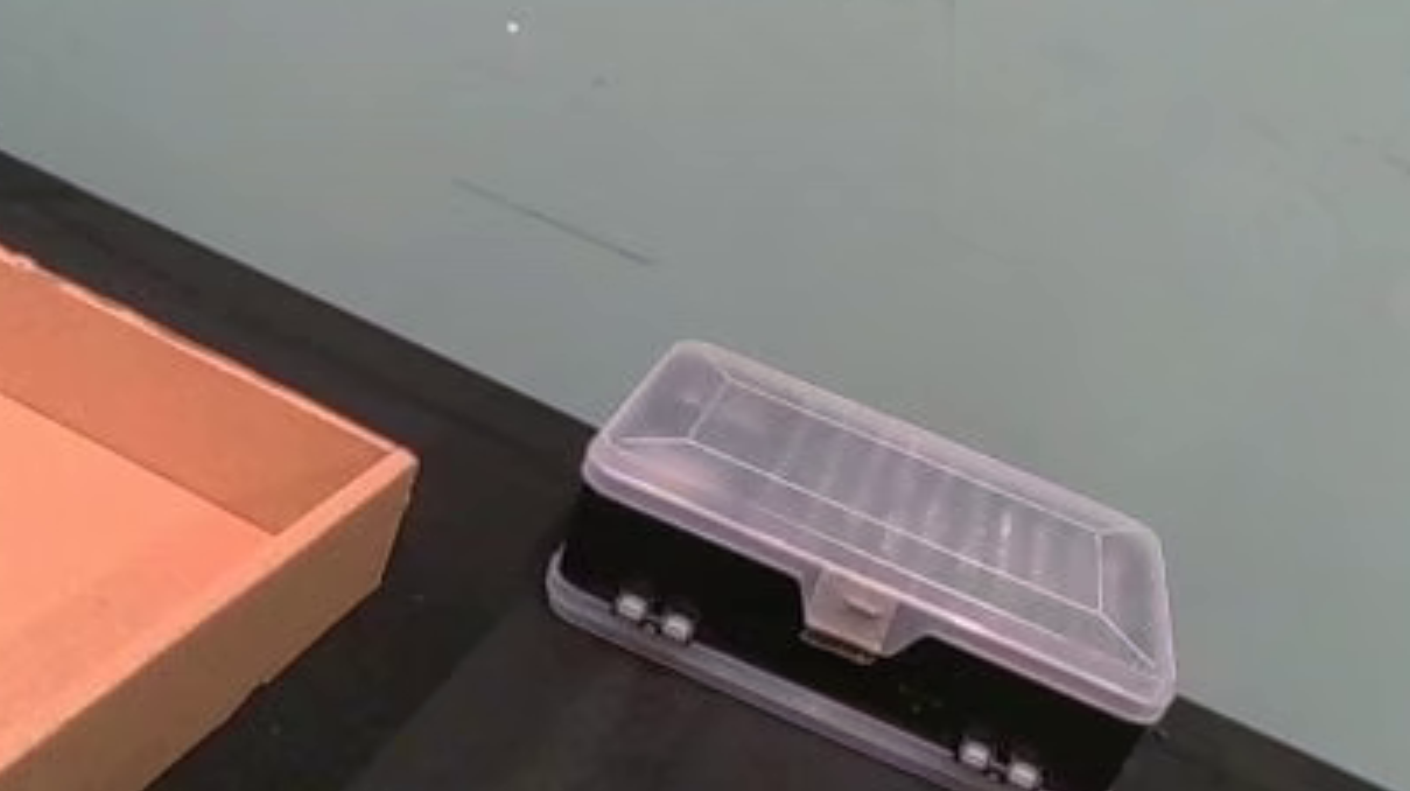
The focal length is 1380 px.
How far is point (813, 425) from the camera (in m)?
0.387
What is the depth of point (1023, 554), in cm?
36.7
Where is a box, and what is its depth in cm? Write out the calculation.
Location: (942, 610)
Opposite edges: (584, 460), (1168, 706)
Span in the image = sqrt((1168 - 584)^2 + (706 - 460)^2) = 634 px
True span: about 15.4 cm
Depth = focal length * true span / span in the image = 1380 * 15.4 / 634 = 33.5 cm
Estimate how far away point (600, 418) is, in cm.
75.7
